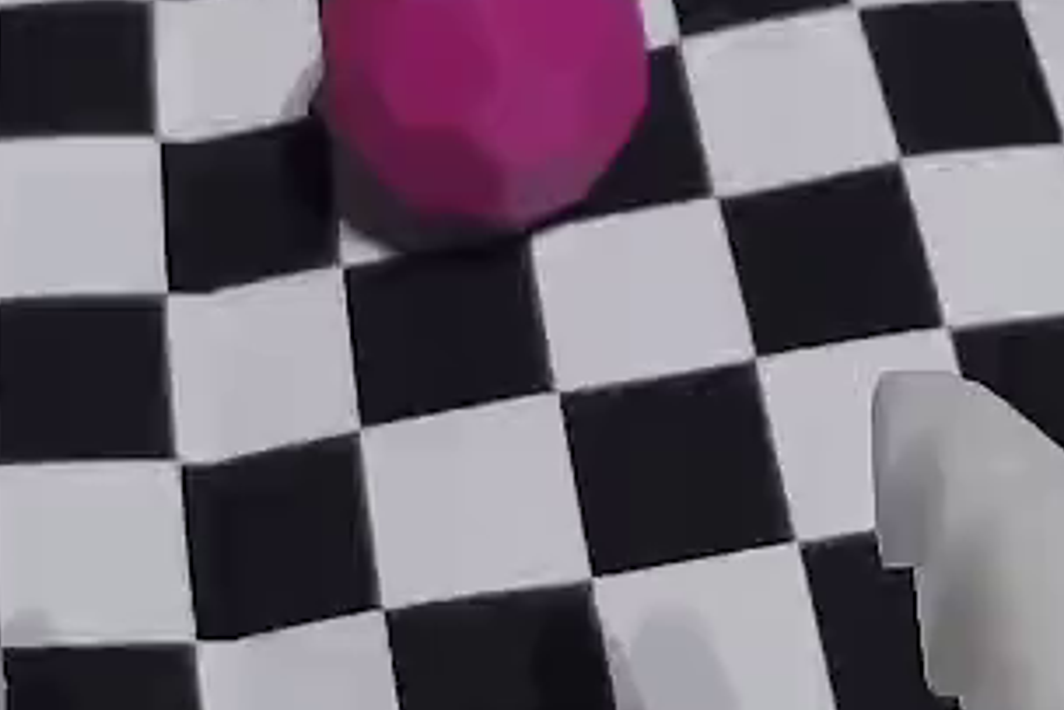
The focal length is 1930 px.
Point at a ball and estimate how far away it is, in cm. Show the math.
Location: (484, 26)
Edge pixels: (323, 57), (645, 57)
Size in the image = 645 - 323 = 322 px
True size: about 3.2 cm
Depth = focal length * true size / size in the image = 1930 * 3.2 / 322 = 19.2 cm
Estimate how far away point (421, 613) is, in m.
0.18
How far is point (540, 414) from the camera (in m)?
0.19
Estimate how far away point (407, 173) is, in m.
0.18
